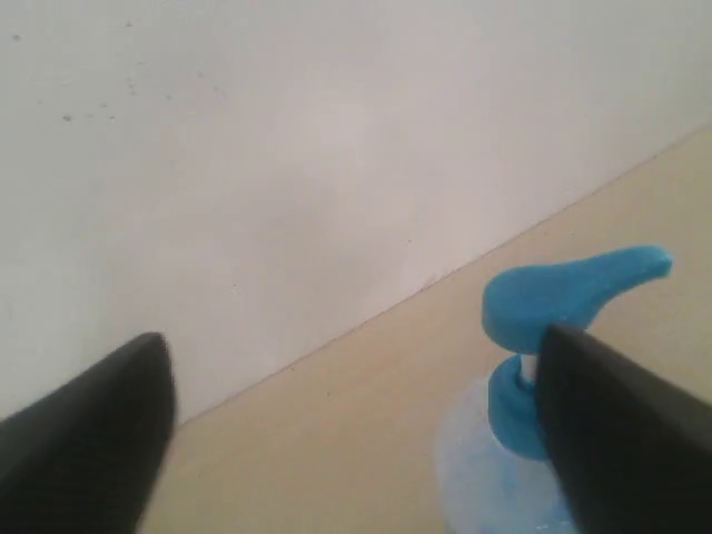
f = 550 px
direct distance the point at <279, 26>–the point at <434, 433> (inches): 12.7
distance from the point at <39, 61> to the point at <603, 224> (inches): 20.8
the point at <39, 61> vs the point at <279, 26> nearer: point at <39, 61>
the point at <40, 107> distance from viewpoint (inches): 12.9
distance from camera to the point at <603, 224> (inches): 23.1
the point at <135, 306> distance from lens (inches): 16.4
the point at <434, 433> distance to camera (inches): 17.0
